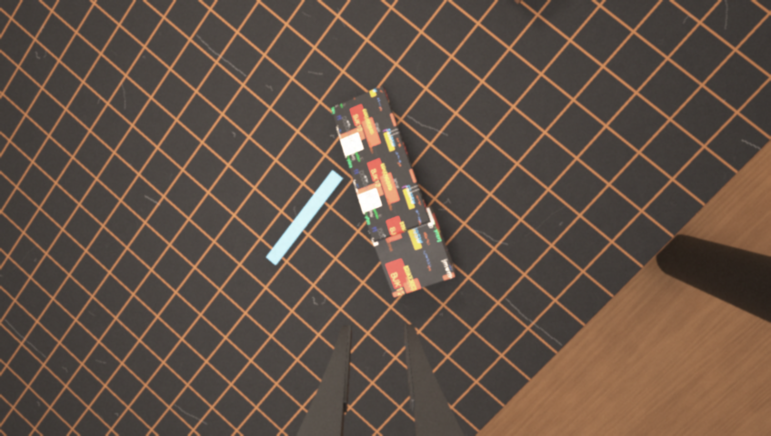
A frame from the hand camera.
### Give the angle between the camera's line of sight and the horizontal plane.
79 degrees.

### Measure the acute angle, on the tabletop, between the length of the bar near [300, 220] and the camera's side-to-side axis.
51 degrees.

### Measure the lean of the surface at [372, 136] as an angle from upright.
75 degrees.

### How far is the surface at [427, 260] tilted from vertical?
90 degrees.

